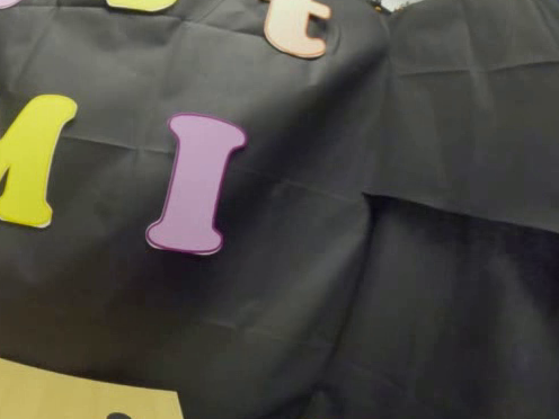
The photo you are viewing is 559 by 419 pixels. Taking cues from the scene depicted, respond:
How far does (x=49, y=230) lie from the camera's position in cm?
66.8

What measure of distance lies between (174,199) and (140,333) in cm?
34.9

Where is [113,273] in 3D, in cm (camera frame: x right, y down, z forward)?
(-35.0, 14.2, 71.9)

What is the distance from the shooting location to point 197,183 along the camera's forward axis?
0.781m

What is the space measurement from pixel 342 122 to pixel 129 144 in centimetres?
52.7

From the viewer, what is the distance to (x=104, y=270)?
0.711 m

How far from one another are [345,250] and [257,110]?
437 millimetres

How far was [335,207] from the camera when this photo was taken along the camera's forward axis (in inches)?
36.92

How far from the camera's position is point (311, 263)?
91.2cm

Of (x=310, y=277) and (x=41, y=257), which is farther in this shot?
(x=310, y=277)

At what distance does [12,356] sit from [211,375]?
495 millimetres

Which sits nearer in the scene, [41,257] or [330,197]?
[41,257]

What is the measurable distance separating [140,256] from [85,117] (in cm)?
36.6

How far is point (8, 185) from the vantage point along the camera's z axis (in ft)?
2.064

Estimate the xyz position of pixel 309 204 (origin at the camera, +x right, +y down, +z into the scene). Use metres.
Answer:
(0.073, -0.017, 0.906)

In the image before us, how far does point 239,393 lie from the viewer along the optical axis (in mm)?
834

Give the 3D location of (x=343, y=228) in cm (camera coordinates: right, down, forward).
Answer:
(16.3, 4.8, 94.4)

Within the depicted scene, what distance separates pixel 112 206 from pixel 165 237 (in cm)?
13.5

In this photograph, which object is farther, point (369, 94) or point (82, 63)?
point (369, 94)

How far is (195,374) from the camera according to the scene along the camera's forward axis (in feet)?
2.593

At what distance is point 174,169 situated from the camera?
76.3 cm
